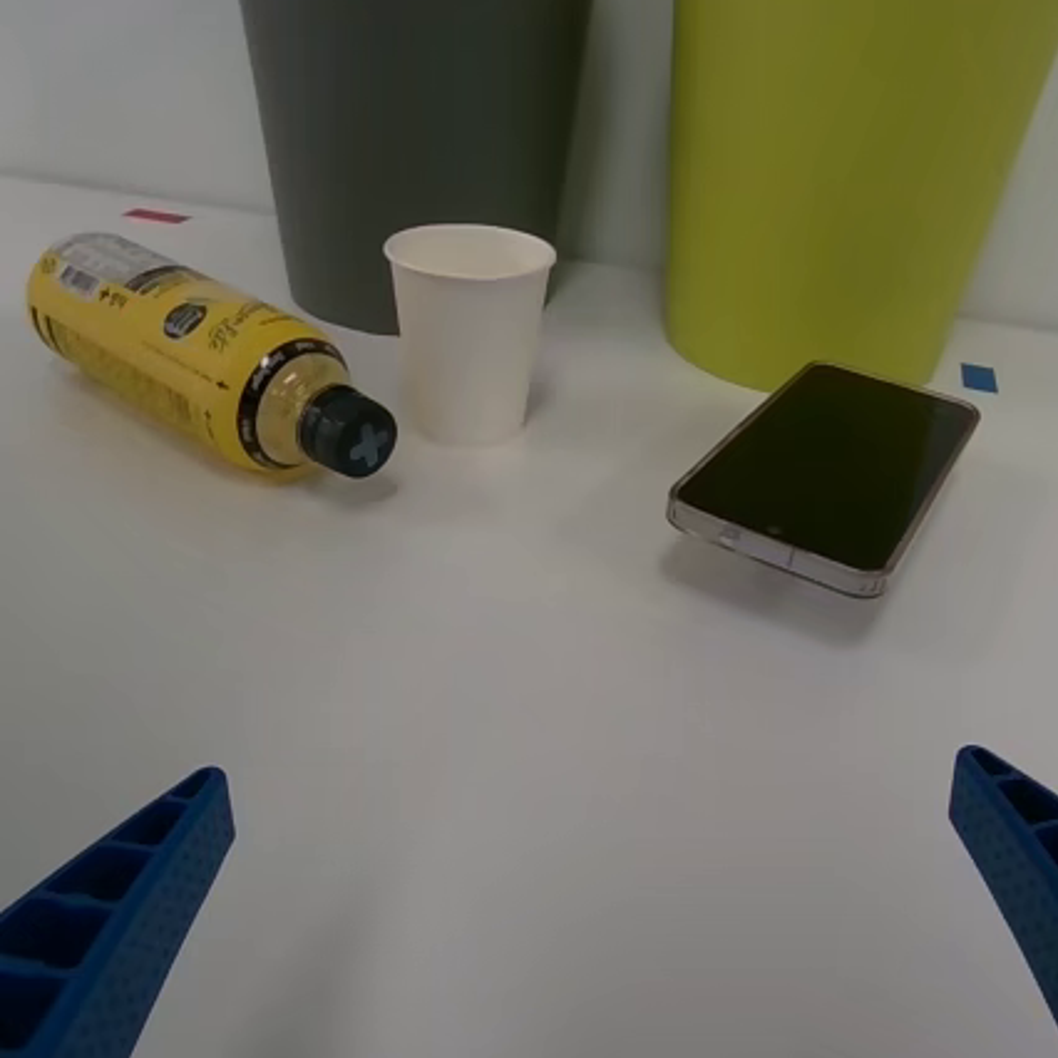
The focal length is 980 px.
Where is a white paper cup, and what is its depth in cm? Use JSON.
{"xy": [473, 329], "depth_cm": 39.9}
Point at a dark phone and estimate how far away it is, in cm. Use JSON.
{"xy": [828, 473], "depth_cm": 36.1}
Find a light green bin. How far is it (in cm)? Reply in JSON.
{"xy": [870, 117], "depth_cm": 42.8}
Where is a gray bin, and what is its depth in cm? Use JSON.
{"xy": [411, 65], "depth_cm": 45.8}
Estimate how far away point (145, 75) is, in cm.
68.5
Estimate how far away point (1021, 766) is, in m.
0.293
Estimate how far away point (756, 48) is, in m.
0.428
